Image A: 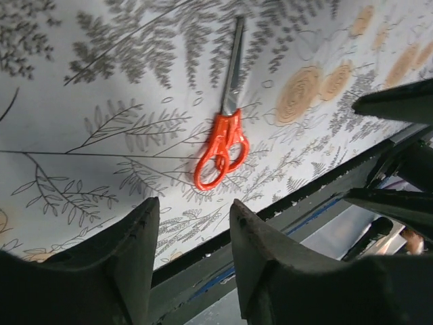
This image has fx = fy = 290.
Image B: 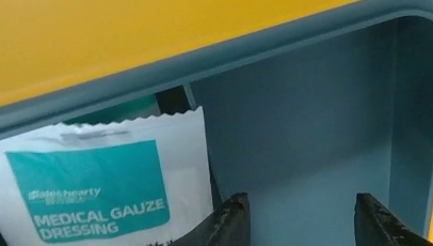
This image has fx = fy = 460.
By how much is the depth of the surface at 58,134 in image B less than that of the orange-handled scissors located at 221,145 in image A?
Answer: 1.5 inches
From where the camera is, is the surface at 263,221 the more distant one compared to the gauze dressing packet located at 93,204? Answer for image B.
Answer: Yes
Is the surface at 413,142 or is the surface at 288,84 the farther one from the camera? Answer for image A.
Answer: The surface at 413,142
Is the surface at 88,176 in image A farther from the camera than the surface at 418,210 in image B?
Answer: No
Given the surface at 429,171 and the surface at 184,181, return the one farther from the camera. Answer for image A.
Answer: The surface at 429,171
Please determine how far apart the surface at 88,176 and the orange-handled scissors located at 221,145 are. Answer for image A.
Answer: 2.8 inches
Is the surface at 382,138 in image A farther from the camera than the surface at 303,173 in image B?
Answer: Yes
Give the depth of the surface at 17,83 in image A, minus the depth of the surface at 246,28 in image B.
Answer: -1.4 inches
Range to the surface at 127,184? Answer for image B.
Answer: 5.2 inches
